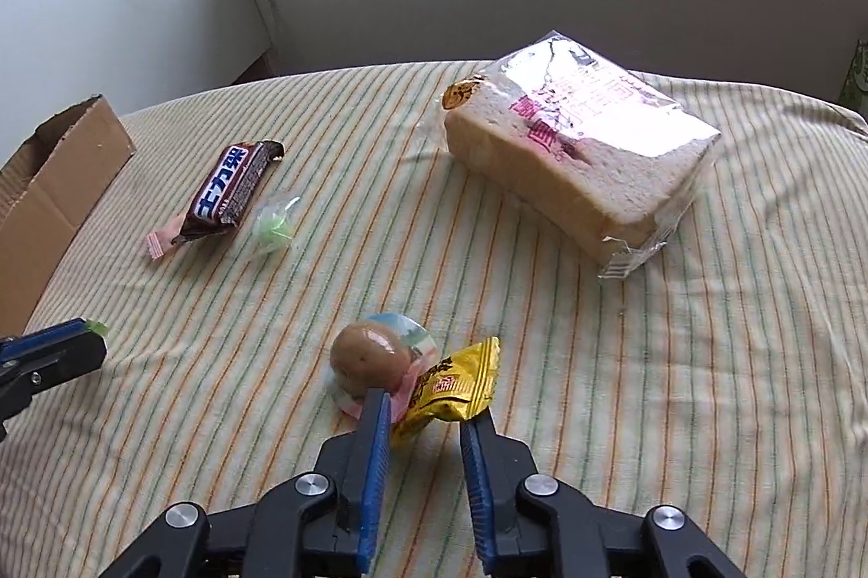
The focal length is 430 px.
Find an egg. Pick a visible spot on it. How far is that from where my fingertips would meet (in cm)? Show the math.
Where the fingertips would meet: pixel (424, 413), depth: about 12.9 cm
Egg: pixel (370, 356), depth: about 13.2 cm
Forward = object depth - fingertip depth = 13.2 - 12.9 = 0.3 cm
Right of the fingertips: about -1.7 cm
Down from the fingertips: about -1.8 cm
Total distance = sqrt(forward^2 + right^2 + down^2) = sqrt(0.3^2 + (-1.7)^2 + (-1.8)^2) = 2.5 cm
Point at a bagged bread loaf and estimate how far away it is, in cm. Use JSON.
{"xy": [604, 154], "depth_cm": 14.3}
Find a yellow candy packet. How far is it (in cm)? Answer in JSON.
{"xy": [458, 387], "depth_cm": 10.9}
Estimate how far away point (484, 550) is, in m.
0.07
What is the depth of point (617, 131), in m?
0.15
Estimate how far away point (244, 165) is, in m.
0.21
